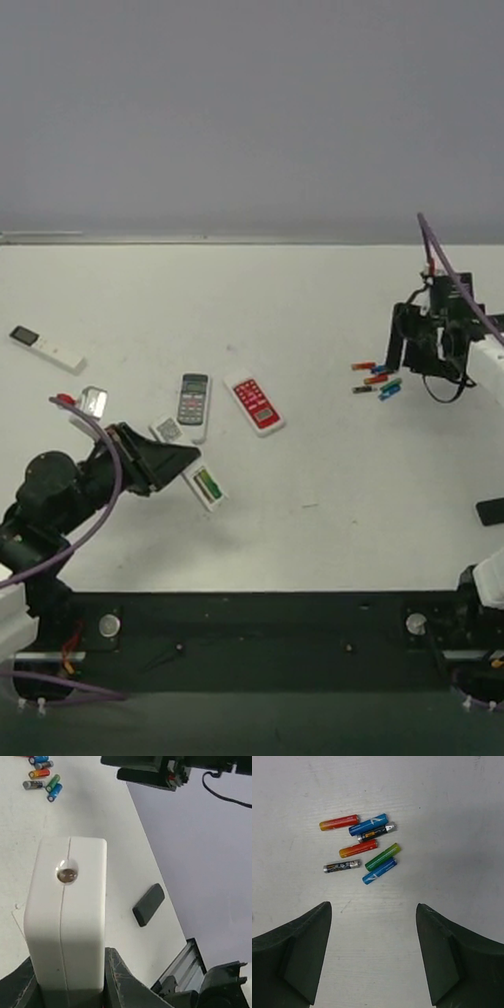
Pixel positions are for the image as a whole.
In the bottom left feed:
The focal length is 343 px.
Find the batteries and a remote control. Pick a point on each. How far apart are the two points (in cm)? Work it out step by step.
Batteries: at (39, 775), depth ≈ 47.1 cm
Remote control: at (67, 918), depth ≈ 8.0 cm
Offset in the image plane ≈ 20.2 cm
Depth offset = 47.1 − 8.0 = 39.1 cm
Straight-line distance = √(offset in the image plane² + depth offset²) = √(20.2² + 39.1²) = 44.0 cm
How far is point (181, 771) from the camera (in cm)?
41.5
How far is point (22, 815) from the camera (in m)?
0.428
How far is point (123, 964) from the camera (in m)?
0.118
